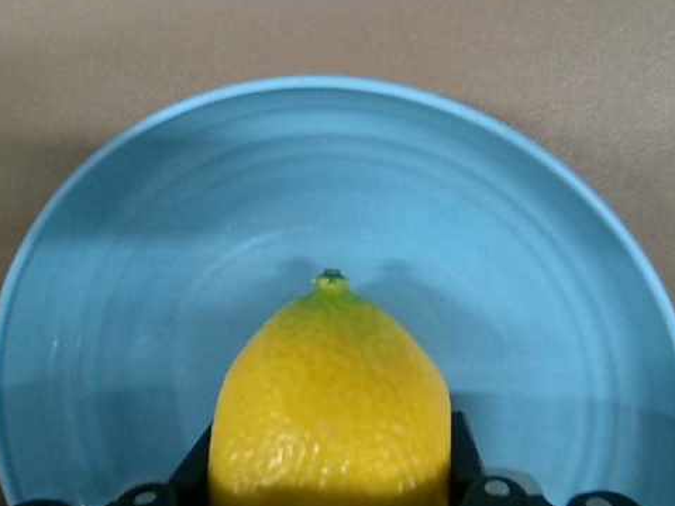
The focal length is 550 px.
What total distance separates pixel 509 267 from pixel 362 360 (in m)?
0.052

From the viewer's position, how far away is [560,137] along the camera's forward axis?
14.6 centimetres

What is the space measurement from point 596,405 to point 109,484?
148 mm

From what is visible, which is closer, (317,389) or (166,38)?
(317,389)

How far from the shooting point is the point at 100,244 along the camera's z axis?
6.13 inches

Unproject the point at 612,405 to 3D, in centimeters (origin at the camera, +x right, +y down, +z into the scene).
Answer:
(7.4, 4.1, 14.2)

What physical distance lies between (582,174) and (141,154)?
0.119m

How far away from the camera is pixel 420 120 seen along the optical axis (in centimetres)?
13.3

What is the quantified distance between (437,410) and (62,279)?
0.108 m

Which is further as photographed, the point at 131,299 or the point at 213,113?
the point at 131,299

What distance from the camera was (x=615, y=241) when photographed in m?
0.126

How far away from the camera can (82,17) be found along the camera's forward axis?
0.166 m

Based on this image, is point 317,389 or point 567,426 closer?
point 317,389

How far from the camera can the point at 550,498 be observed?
0.154 metres

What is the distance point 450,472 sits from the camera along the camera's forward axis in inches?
4.82

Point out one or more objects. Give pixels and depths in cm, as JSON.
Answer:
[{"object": "yellow lemon", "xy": [331, 419], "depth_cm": 11.0}, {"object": "blue plate", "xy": [176, 262], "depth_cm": 16.1}]

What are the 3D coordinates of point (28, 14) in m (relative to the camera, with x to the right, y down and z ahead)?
(-0.094, -0.073, 0.169)

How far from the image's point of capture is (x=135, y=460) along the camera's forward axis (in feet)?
0.578
